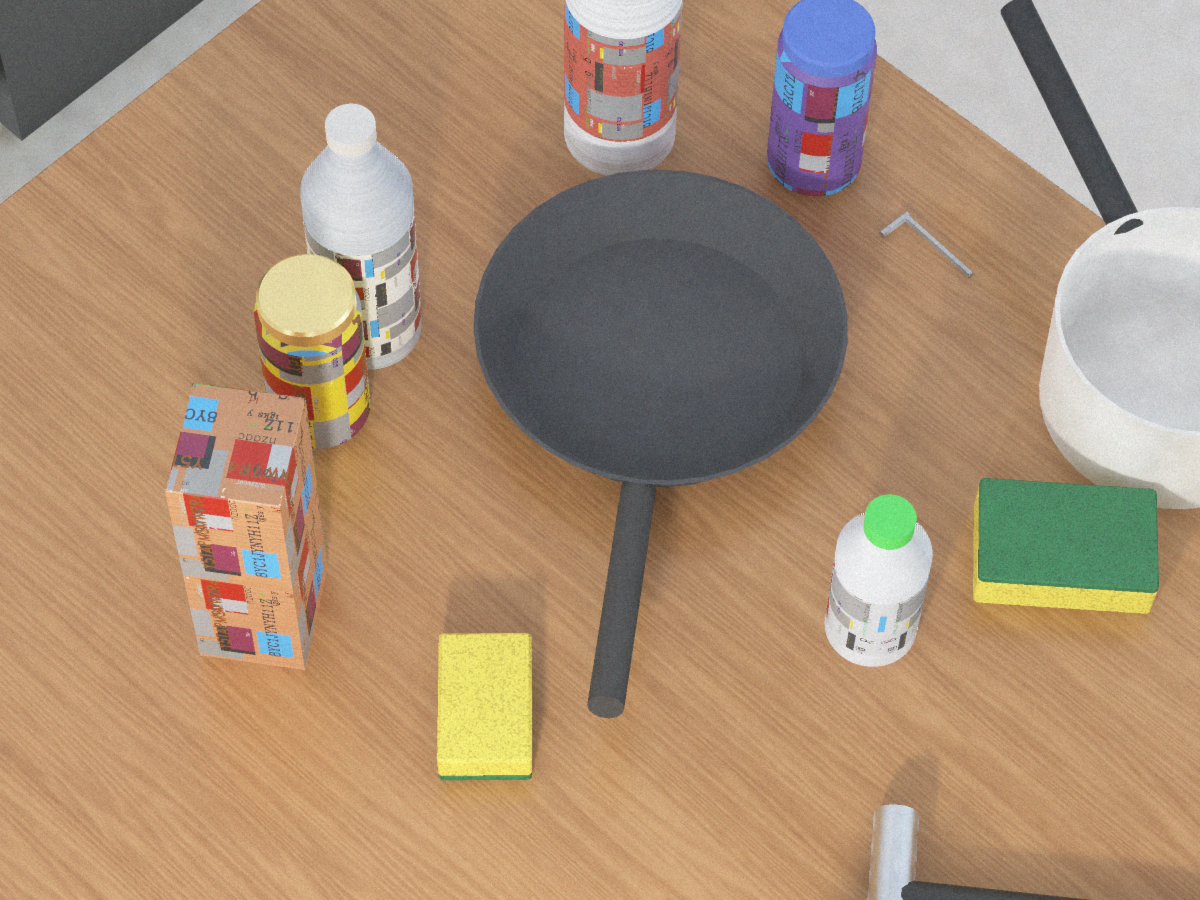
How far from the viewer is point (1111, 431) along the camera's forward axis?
6.411 ft

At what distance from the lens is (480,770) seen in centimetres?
189.2

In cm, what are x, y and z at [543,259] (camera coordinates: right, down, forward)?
(-3.7, -12.5, 207.7)

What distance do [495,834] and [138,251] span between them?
1.589 feet

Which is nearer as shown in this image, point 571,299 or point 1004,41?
point 571,299

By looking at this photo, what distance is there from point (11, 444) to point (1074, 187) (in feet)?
5.045

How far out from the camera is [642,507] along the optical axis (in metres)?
1.948

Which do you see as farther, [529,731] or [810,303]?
[810,303]

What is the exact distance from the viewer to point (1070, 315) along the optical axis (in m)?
2.057

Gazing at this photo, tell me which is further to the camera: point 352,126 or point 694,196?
point 694,196

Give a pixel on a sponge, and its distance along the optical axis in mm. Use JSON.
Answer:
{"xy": [485, 706], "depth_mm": 1900}

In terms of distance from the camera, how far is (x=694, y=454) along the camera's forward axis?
201.8cm

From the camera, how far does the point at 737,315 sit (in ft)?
6.799

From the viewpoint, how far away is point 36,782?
190.1 centimetres

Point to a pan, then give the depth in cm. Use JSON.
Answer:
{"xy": [657, 350], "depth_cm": 205.8}

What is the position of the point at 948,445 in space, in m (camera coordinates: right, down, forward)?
(0.224, -0.003, 2.028)

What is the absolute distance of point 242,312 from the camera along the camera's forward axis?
2074 mm

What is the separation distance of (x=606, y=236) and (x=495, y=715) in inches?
14.45

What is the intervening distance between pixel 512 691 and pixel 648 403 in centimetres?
23.5
